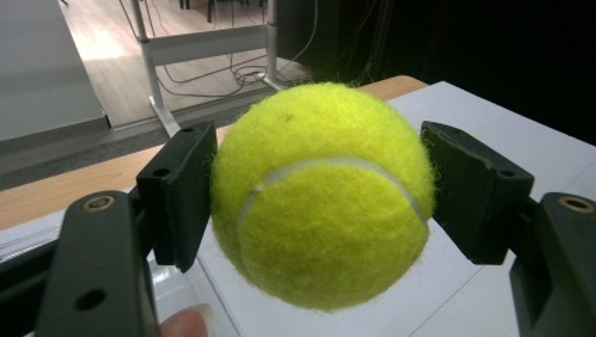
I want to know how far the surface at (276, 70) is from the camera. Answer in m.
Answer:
2.12
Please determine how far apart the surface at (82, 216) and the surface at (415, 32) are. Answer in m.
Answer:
1.69
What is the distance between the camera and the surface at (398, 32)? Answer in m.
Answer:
1.55
